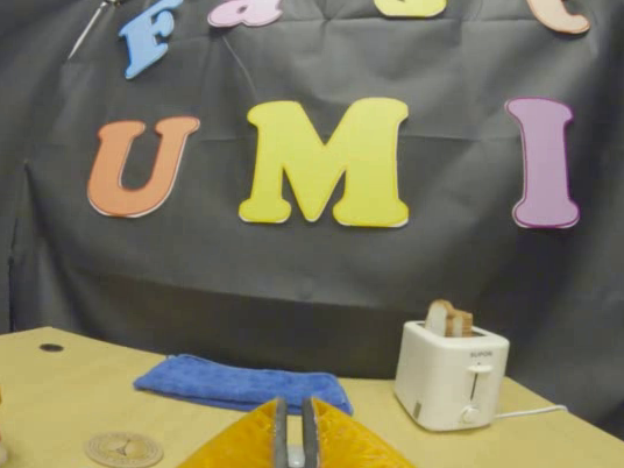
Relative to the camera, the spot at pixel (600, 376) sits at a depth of 57 cm.
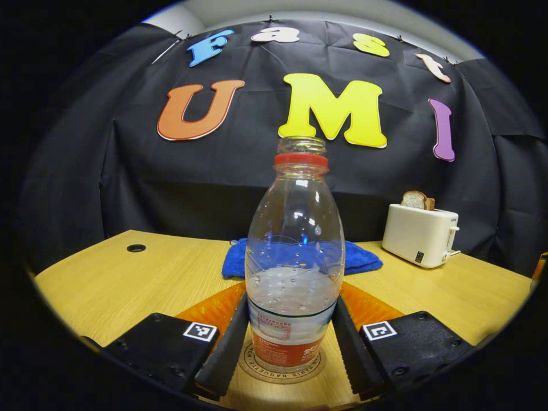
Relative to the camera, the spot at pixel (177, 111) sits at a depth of 46 cm.
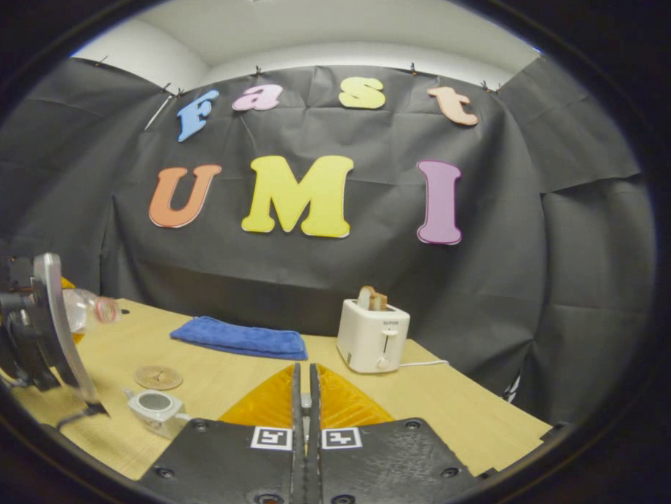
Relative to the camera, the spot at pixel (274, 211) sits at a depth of 77 cm.
